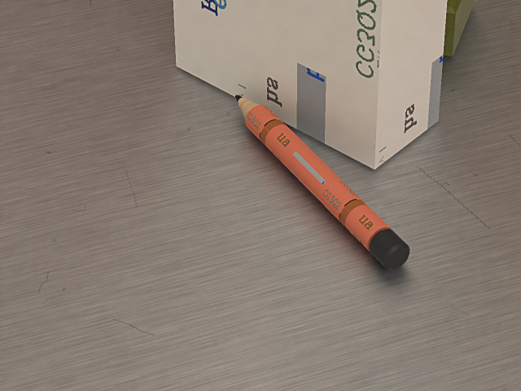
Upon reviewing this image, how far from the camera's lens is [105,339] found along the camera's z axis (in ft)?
1.789

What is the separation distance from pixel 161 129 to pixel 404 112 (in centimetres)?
8.9

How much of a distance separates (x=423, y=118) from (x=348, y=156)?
3.1 cm

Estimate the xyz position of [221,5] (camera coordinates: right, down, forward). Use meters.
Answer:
(-0.014, -0.068, 0.621)

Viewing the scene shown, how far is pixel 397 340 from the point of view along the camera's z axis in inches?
21.41

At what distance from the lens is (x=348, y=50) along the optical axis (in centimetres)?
58.7

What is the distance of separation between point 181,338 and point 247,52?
0.417 feet

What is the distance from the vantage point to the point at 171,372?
0.534m

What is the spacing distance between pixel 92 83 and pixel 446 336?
184 millimetres

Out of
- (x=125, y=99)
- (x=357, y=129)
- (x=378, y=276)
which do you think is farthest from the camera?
(x=125, y=99)

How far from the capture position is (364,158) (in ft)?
2.000

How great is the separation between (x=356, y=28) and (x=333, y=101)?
0.036 metres

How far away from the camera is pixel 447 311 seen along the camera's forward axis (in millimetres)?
554

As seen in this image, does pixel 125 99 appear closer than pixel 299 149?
No

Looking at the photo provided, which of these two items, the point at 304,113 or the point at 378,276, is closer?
the point at 378,276

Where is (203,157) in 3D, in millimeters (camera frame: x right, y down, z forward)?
(-21, -14, 616)

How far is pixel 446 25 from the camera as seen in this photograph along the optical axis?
653 mm

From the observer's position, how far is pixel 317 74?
0.604m

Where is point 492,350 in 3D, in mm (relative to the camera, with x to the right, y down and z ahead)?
(73, 49, 540)

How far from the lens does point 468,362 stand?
536 millimetres

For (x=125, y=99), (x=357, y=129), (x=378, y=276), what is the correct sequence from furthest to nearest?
1. (x=125, y=99)
2. (x=357, y=129)
3. (x=378, y=276)

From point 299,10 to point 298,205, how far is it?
2.64 inches
